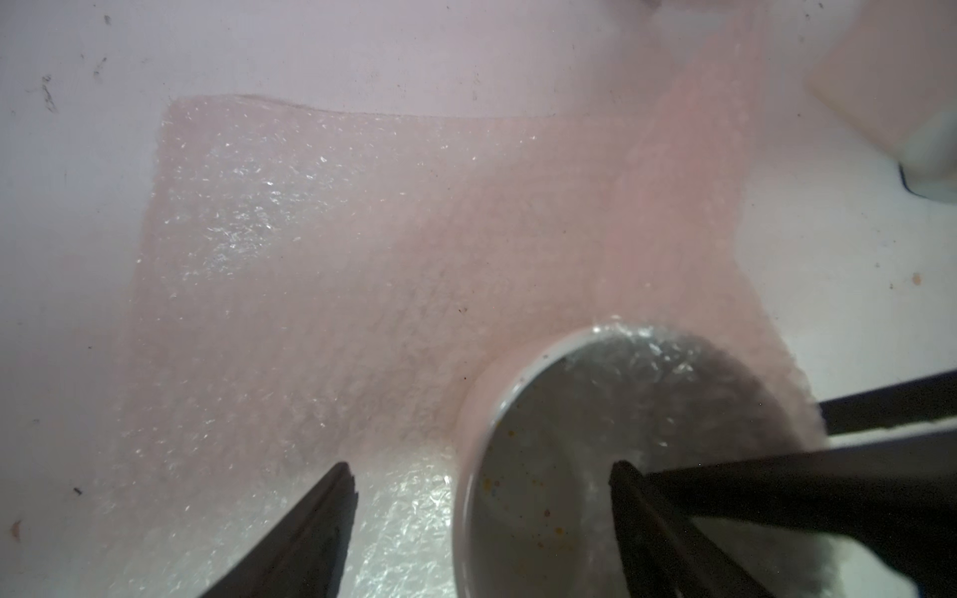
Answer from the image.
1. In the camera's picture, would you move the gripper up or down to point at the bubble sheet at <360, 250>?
up
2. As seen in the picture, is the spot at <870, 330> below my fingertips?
no
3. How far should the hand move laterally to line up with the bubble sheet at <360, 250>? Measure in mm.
left 61
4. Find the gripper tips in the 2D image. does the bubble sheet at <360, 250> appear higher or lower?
higher
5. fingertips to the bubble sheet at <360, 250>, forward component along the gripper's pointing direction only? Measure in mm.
101
